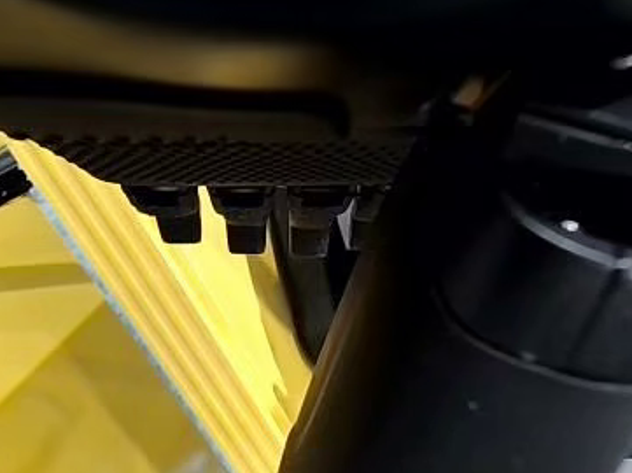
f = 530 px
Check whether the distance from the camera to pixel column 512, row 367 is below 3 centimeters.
no
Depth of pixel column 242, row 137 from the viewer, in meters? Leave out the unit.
0.064
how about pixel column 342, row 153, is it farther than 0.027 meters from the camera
yes
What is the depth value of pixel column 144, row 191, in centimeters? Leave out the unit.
14.6
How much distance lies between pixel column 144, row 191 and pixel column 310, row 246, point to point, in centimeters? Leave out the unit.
5.3
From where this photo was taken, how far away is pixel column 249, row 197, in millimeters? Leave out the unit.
150
